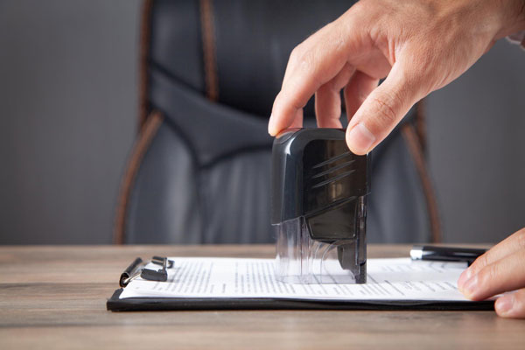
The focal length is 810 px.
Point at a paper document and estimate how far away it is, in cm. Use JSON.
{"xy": [267, 283], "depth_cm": 47.8}
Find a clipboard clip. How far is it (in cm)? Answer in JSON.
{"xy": [146, 272], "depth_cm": 47.5}
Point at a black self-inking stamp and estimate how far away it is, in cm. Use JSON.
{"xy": [318, 207], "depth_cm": 47.2}
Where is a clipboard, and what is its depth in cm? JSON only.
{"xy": [263, 301], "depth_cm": 42.5}
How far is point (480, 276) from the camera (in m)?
0.437
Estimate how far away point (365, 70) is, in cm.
63.3
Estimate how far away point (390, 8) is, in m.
0.550
